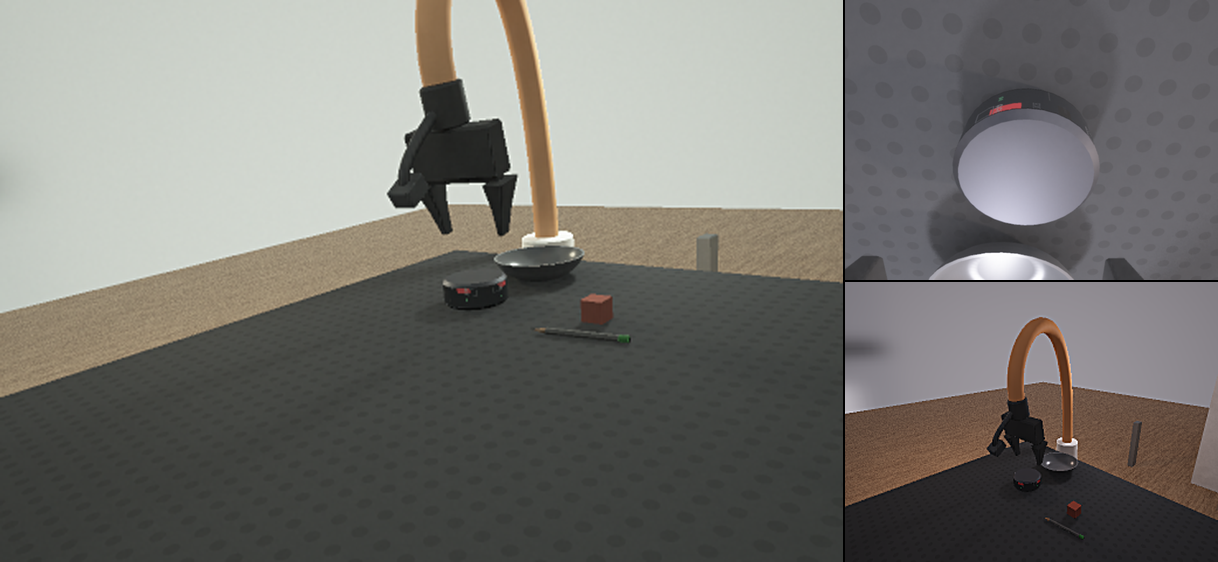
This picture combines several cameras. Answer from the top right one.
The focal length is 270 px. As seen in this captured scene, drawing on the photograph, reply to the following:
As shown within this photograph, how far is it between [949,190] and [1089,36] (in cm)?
14.6

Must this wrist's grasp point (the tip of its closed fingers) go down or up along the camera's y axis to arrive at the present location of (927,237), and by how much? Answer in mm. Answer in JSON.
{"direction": "down", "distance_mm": 35}

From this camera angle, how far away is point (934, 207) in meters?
0.214

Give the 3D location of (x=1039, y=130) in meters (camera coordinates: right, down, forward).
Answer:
(0.004, -0.005, 0.136)

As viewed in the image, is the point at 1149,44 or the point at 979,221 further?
the point at 979,221

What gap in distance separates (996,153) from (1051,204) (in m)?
0.049

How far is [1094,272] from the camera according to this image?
0.262m

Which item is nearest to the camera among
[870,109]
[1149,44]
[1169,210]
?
[1149,44]

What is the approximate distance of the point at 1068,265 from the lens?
0.256 m

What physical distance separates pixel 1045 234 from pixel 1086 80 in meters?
0.139

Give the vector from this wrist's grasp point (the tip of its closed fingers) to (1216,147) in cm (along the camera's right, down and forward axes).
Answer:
(14.0, -4.5, 8.2)

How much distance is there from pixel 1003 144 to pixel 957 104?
4.7cm

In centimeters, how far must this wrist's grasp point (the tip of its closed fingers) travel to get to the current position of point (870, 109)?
13.0

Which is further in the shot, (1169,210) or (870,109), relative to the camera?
(1169,210)

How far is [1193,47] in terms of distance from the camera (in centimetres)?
14.9

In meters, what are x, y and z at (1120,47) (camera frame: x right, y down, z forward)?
(0.049, -0.051, 0.149)

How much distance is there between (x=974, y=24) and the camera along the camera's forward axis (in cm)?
14.2

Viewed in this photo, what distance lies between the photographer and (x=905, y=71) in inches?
6.13

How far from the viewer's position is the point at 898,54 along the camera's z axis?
5.92 inches

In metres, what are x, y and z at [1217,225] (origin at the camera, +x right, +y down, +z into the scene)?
(0.156, 0.071, 0.226)

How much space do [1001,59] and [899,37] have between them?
56 millimetres

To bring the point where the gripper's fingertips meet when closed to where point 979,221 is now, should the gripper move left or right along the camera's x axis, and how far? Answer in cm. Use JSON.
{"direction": "left", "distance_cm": 3.0}

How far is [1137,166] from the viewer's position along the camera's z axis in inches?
7.59

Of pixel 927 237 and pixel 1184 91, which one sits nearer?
pixel 1184 91

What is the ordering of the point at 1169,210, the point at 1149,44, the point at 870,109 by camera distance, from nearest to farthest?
the point at 1149,44 < the point at 870,109 < the point at 1169,210

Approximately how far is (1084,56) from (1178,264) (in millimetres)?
224

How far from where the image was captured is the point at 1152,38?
146 millimetres
